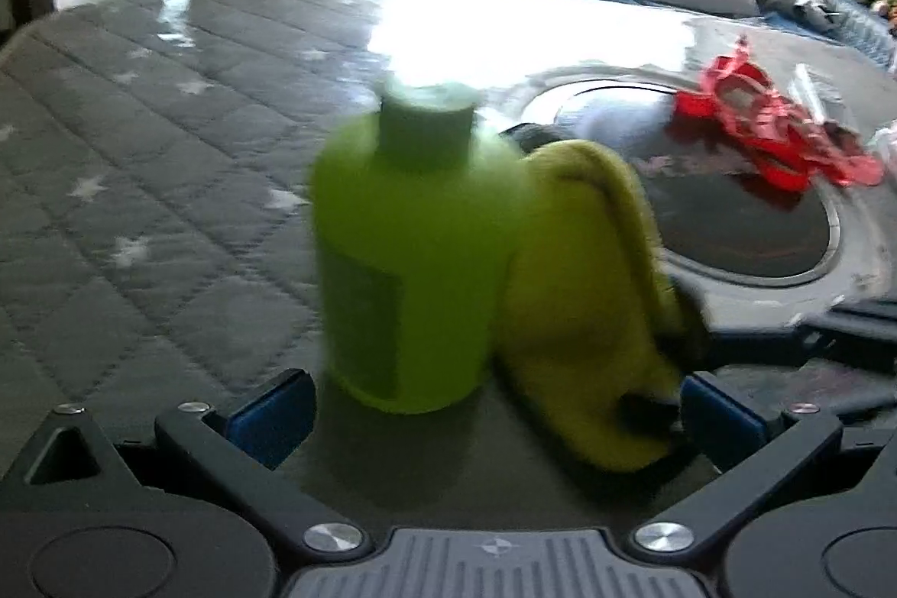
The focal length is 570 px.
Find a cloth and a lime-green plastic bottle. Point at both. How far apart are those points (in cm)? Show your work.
Cloth: pixel (589, 295), depth ≈ 21.9 cm
Lime-green plastic bottle: pixel (413, 257), depth ≈ 15.2 cm
Offset in the image plane ≈ 6.0 cm
Depth offset = 21.9 - 15.2 = 6.7 cm
Distance = √(offset in the image plane² + depth offset²) = √(6.0² + 6.7²) = 9.0 cm
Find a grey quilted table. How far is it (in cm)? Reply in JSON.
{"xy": [115, 158], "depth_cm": 28.8}
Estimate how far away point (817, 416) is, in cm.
8.6
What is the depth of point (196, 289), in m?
0.233
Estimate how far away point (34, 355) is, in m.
0.184
